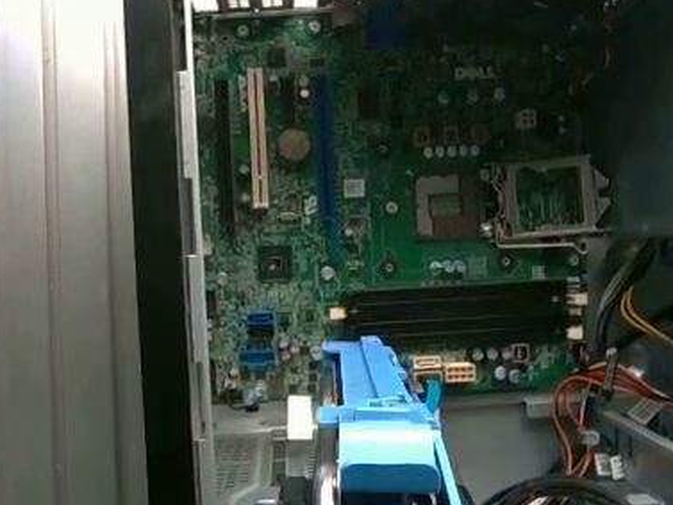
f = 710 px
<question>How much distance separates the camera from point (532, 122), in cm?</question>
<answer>44.3 centimeters</answer>
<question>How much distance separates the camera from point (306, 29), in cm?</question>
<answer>43.9 centimeters</answer>
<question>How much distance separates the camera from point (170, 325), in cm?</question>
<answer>28.5 centimeters</answer>
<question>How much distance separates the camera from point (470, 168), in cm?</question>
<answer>44.8 centimeters</answer>
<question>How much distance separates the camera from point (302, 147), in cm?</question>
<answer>43.6 centimeters</answer>
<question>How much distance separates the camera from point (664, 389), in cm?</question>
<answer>46.5 centimeters</answer>
